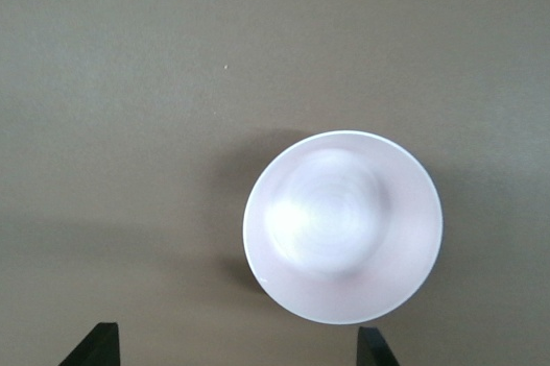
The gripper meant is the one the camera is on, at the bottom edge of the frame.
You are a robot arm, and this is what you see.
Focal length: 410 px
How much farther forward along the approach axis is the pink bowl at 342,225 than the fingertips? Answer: Roughly 5.1 inches ahead of the tips.
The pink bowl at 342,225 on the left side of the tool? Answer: No
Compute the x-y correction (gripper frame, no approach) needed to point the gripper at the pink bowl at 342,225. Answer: Go 2.6 inches right and 1.2 inches up.
